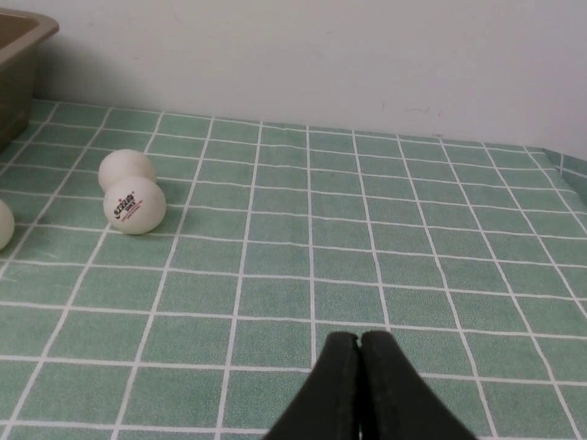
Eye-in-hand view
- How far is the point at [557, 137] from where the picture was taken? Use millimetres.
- 573 millimetres
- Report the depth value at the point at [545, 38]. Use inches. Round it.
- 20 inches
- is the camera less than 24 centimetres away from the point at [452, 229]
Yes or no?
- no
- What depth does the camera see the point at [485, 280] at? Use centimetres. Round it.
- 38 centimetres
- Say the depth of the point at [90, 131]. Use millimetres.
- 518 millimetres
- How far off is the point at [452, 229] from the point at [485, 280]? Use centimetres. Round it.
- 6 centimetres
